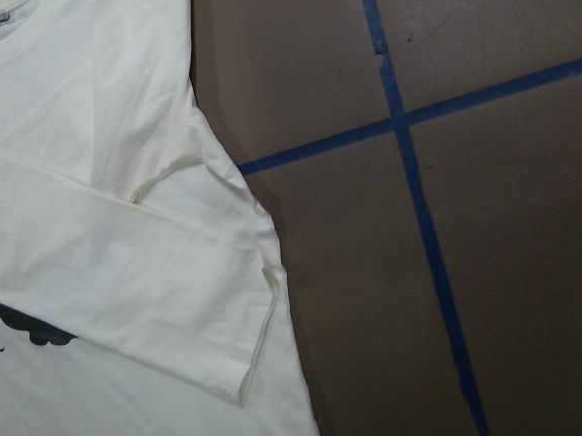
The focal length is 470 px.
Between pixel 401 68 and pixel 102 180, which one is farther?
pixel 102 180

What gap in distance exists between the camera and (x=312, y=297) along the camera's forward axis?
1.152 feet

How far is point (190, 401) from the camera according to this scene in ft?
1.236

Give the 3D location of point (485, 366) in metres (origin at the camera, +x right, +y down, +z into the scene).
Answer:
(0.126, 0.096, 0.308)

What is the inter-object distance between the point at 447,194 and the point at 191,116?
208 mm

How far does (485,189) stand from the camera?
1.040ft

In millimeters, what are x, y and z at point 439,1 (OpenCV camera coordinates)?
(106, -155, 337)

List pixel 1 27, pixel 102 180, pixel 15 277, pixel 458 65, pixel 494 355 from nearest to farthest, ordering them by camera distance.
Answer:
pixel 494 355, pixel 458 65, pixel 102 180, pixel 15 277, pixel 1 27

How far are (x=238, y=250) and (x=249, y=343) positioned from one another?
71 millimetres

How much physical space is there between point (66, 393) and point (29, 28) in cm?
36.0

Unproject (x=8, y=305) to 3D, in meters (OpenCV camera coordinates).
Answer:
(-0.269, 0.084, 0.446)

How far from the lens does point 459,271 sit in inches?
12.53

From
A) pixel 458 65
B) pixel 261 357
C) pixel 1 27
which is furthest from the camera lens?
pixel 1 27

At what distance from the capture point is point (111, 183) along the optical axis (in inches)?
16.08

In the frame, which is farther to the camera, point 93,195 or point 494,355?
point 93,195

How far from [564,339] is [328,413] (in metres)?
0.163

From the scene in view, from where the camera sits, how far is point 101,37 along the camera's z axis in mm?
421

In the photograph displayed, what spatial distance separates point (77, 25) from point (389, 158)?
1.091ft

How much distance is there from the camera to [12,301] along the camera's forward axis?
0.445 m

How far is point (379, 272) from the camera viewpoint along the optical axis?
336 millimetres

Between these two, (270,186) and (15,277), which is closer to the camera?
(270,186)

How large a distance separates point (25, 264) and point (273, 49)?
305 mm

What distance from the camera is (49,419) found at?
1.376 feet
